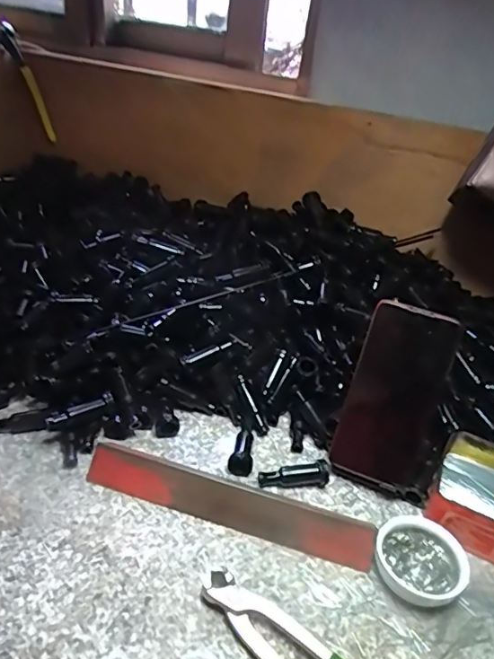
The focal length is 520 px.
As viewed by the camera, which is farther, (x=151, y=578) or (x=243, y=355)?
(x=243, y=355)

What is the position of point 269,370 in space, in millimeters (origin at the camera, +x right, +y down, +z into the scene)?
(24, 44, 552)

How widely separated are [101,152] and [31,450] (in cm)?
49.2

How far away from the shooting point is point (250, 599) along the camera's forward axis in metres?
0.385

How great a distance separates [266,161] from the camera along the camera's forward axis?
739 mm

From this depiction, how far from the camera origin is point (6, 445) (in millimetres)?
501

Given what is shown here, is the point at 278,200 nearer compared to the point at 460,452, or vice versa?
the point at 460,452

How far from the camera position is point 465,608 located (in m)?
0.416

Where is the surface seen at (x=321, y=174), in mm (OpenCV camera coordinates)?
(104, -215, 726)

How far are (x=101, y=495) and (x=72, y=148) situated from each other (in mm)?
579

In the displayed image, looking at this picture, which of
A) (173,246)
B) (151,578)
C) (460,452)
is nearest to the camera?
(151,578)

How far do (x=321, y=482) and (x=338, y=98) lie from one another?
581mm

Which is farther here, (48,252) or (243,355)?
(48,252)

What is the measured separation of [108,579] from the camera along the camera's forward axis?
401mm

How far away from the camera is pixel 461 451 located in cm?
53.1

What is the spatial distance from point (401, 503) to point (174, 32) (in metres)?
0.741

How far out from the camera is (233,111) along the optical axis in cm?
70.8

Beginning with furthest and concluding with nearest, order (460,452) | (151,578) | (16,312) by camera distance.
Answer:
(16,312) → (460,452) → (151,578)

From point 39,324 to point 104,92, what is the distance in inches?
14.99

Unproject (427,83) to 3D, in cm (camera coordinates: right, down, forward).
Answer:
(28.1, -38.1, 81.3)

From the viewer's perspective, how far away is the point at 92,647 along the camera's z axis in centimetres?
35.8

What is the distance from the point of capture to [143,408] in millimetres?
536

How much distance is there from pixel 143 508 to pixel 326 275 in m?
0.331
